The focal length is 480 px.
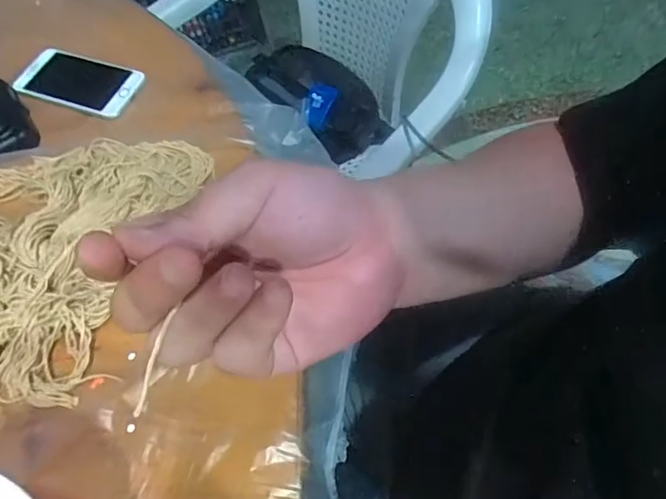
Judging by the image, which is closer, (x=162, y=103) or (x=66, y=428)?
(x=66, y=428)

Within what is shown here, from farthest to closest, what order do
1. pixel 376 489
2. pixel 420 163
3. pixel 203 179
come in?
pixel 376 489, pixel 420 163, pixel 203 179

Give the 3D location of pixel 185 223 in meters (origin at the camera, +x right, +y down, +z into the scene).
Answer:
(-0.057, -0.010, 0.189)

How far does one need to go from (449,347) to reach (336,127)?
57.0cm

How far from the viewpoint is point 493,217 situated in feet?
0.976

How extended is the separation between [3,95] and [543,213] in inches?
20.72

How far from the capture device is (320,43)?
2.878ft

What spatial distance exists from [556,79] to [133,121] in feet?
5.219

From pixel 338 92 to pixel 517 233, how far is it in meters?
0.694

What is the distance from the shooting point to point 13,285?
37.0 centimetres

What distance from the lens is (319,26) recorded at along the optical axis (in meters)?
0.856

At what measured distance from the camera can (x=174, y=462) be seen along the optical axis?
0.337m

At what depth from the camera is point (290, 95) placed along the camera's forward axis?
3.168 feet

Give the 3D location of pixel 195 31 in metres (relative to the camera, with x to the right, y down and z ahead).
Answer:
(-0.417, -0.665, 1.461)

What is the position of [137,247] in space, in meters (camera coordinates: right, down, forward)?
(-0.073, -0.001, 0.181)

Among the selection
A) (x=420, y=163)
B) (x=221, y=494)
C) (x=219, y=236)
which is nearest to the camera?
(x=219, y=236)

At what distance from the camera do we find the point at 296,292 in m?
0.224

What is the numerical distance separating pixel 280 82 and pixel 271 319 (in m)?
0.844

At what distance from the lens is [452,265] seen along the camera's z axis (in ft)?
0.874

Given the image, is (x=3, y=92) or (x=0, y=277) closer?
(x=0, y=277)

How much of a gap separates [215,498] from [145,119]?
1.149ft

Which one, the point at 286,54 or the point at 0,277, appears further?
the point at 286,54

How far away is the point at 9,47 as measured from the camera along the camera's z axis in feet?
1.885
